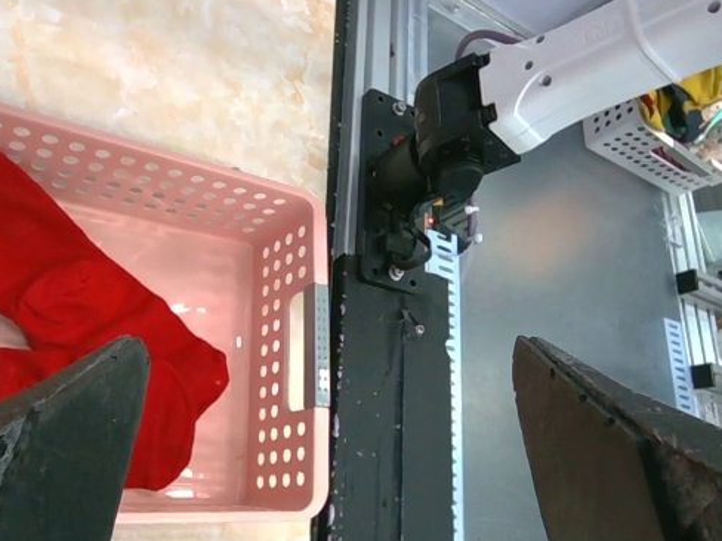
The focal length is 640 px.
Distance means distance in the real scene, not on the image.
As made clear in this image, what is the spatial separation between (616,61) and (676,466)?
1.261 ft

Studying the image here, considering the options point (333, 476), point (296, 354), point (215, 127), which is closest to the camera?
point (296, 354)

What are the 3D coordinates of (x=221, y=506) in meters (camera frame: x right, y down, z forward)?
(-0.091, 0.154, 0.411)

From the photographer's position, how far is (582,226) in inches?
30.07

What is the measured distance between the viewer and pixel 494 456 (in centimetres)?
57.1

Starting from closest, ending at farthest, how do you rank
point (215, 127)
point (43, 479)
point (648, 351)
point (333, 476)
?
point (43, 479), point (333, 476), point (215, 127), point (648, 351)

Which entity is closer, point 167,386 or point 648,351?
point 167,386

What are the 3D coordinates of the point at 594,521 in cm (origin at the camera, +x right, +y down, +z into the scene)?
(3.8, 4.1, 10.6)

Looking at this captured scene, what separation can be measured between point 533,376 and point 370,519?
0.380 metres

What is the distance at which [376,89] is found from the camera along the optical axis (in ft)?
2.022

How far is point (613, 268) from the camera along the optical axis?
2.534 feet

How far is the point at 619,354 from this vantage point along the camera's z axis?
725 millimetres

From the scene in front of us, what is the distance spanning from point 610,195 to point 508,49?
42.0cm

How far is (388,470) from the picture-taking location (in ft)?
1.638

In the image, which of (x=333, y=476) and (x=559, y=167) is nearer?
(x=333, y=476)

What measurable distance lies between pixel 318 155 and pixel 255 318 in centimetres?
17.5

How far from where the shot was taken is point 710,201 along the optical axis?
112.65 inches

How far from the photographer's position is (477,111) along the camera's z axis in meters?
0.463

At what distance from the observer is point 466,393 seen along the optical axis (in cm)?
57.4

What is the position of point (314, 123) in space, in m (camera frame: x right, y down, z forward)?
(-0.043, -0.132, 0.574)

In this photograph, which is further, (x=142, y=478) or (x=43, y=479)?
(x=142, y=478)

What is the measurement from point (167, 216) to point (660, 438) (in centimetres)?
40.0

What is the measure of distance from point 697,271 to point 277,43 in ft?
1.989
